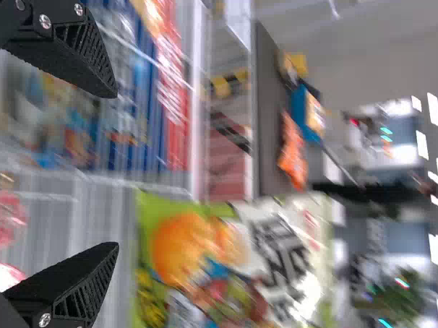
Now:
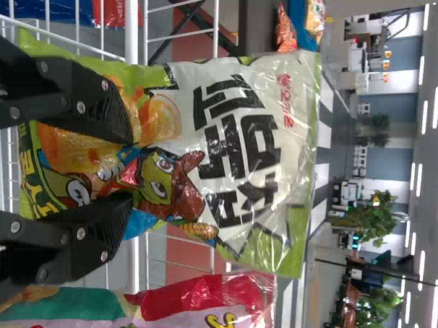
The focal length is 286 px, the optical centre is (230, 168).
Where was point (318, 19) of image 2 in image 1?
[317, 116]
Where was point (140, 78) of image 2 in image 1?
[211, 215]
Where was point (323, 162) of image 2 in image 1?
[337, 238]
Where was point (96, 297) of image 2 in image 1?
out of view
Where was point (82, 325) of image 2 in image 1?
out of view
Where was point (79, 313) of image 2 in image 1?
out of view
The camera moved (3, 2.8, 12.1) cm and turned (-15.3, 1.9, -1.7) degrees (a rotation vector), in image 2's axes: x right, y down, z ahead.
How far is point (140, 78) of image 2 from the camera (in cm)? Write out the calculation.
Same point in image 1: (211, 215)
Lens distortion: small
Corrected for the turn = (211, 215) rotated by (15.3, -1.9, 1.7) degrees = (201, 137)
Disparity in x = 201 - 140 = 61 px
Pixels from centre = 201 - 230 = -29 px
Depth = (focal length × move right - pixels from centre × move ahead) / disparity = (286 × 3 - (-29) × 12.1) / 61 = (858 - (-350.9)) / 61 = 1208.9 / 61 = 19.8 cm
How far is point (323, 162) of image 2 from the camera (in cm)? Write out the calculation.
Same point in image 1: (337, 238)
Lens distortion: small
Corrected for the turn = (337, 238) rotated by (15.3, -1.9, 1.7) degrees = (322, 163)
Disparity in x = 322 - 323 = -1 px, too small to triangulate
Estimated depth ≈ 606.2 cm
